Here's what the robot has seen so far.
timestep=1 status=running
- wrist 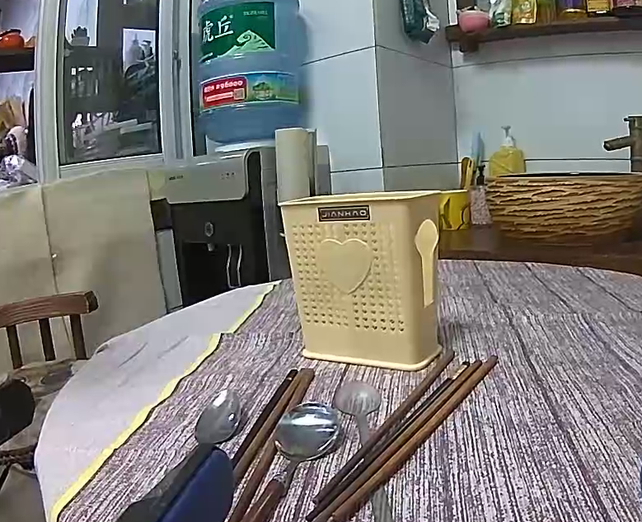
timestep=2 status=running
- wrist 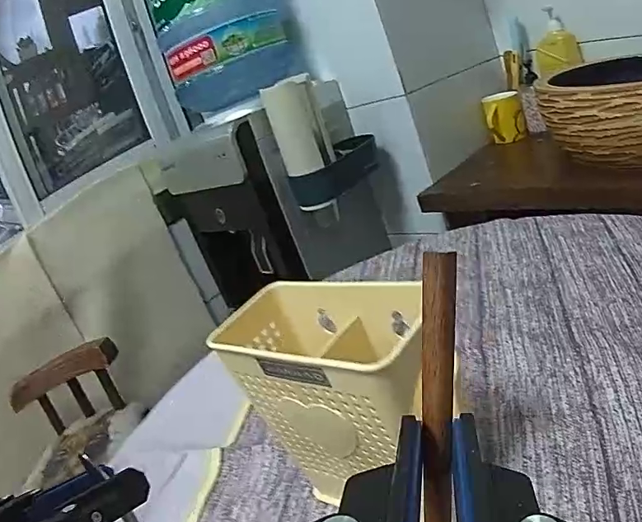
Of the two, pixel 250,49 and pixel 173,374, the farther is pixel 173,374.
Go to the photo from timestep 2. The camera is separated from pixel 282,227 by 37.0 inches.
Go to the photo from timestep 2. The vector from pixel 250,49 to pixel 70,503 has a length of 34.1 inches.
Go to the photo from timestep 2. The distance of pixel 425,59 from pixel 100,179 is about 28.5 inches.
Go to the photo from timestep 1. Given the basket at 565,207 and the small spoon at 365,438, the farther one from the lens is the basket.
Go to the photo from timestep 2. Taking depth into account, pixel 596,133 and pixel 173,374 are 39.4 inches apart.
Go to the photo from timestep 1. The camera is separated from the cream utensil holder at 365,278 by 17.5 inches.
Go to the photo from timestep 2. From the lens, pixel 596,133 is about 26.3 inches away.
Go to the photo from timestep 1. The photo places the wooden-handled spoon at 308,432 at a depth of 12.5 inches.
